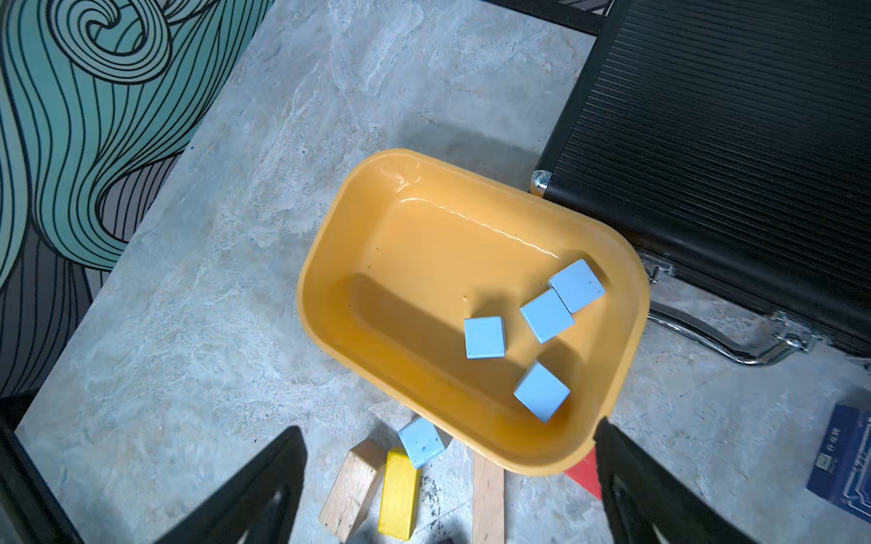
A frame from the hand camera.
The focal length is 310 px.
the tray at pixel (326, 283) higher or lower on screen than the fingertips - higher
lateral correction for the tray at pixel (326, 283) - 10.7 cm left
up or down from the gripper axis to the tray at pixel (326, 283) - down
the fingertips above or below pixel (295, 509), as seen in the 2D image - above
